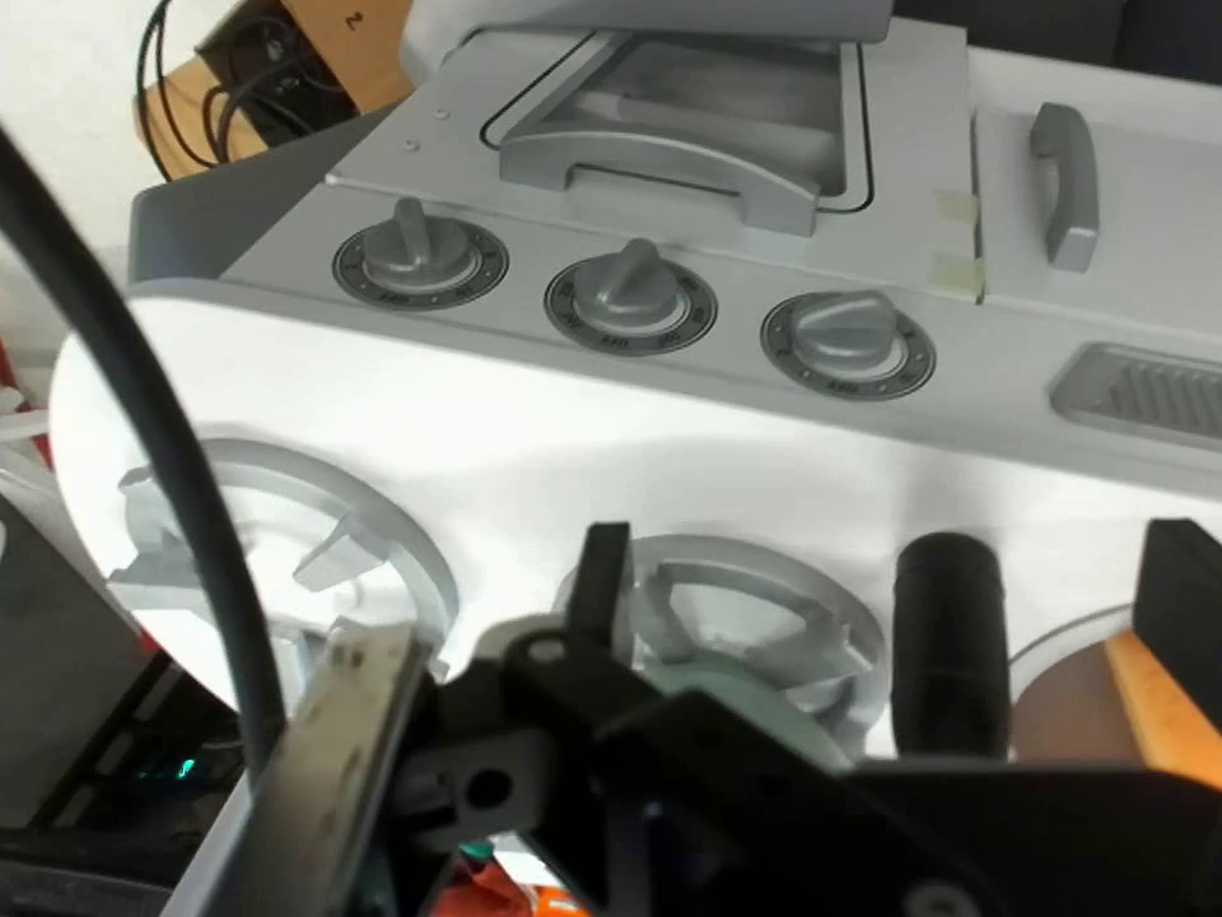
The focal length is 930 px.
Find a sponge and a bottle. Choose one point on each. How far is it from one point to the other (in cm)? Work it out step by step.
Sponge: at (1169, 715), depth ≈ 29.6 cm
Bottle: at (950, 650), depth ≈ 27.2 cm
Gap across the image ≈ 7.9 cm
Depth gap = 29.6 - 27.2 = 2.4 cm
Total distance = √(gap across the image² + depth gap²) = √(7.9² + 2.4²) = 8.3 cm
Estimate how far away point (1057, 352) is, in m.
0.323
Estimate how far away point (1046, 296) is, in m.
0.348
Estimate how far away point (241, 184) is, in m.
0.376
